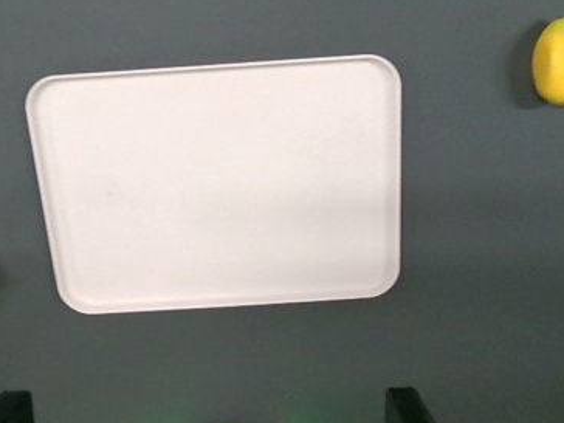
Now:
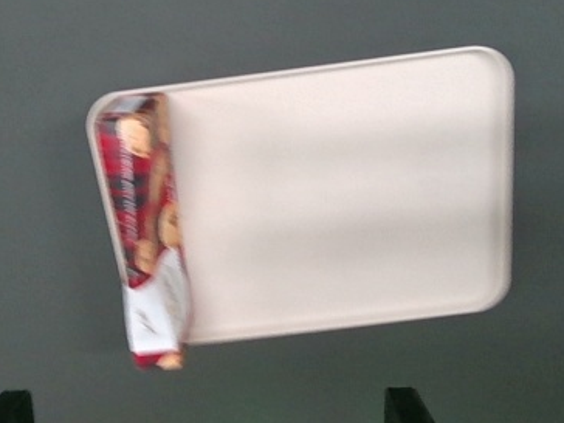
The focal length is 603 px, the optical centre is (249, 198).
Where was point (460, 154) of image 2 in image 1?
[357, 151]
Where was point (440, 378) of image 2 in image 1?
[339, 361]
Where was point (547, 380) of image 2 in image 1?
[438, 369]
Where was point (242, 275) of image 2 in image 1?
[159, 250]
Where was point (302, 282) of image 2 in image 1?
[213, 261]
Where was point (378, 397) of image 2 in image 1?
[282, 376]
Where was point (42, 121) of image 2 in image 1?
out of view
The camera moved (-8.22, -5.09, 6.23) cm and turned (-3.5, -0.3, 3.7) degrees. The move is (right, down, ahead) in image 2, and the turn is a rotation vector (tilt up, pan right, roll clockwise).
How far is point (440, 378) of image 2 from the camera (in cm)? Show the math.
Match in image 1: (339, 361)
Lens distortion: small
Corrected for the turn = (339, 361) rotated by (3.5, 0.3, -3.7) degrees = (350, 316)
Parallax in x = 350 − 440 = -90 px
Pixels from centre = 350 − 249 = 101 px
Depth = (focal length × move right − pixels from centre × move ahead) / parallax = (603 × (-8.22) − 101 × 6.23) / (-90) = (-4956.66 − 629.23) / (-90) = -5585.89 / (-90) = 62.1 cm
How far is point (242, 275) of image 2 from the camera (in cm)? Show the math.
Match in image 1: (159, 250)
Lens distortion: small
Corrected for the turn = (159, 250) rotated by (3.5, 0.3, -3.7) degrees = (165, 219)
Parallax in x = 165 − 242 = -77 px
Pixels from centre = 165 − 249 = -84 px
Depth = (focal length × move right − pixels from centre × move ahead) / parallax = (603 × (-8.22) − (-84) × 6.23) / (-77) = (-4956.66 − (-523.32)) / (-77) = -4433.34 / (-77) = 57.6 cm
